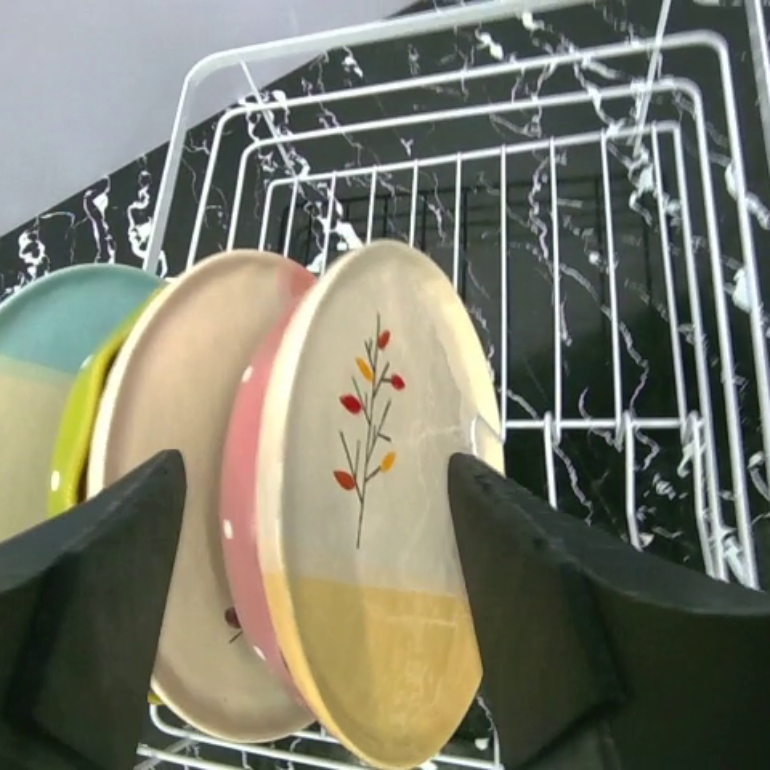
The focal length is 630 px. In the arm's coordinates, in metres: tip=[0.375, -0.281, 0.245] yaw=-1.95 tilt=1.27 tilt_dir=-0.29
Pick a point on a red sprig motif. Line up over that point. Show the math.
Red sprig motif: at (368, 401)
Spot straight below the gripper: (401, 539)
Offset right in the picture ~ -0.006 m
Offset up in the picture ~ 0.047 m
Picture right, in the arm's axes = (cos(yaw), sin(yaw)) = (cos(-1.95), sin(-1.95)) = (-0.370, -0.929)
Picture up, in the arm's axes = (-sin(yaw), cos(yaw)) = (0.929, -0.370)
Move = offset right * picture right + offset up * picture up = -0.006 * (-0.370, -0.929) + 0.047 * (0.929, -0.370) = (0.046, -0.012) m
Goal = tip + move = (0.375, -0.281) + (0.046, -0.012) = (0.421, -0.293) m
Distance to move = sqrt(0.046**2 + (-0.012)**2) = 0.048 m
Lined up to begin with (within 0.02 m)? 0.048 >= 0.02, so no
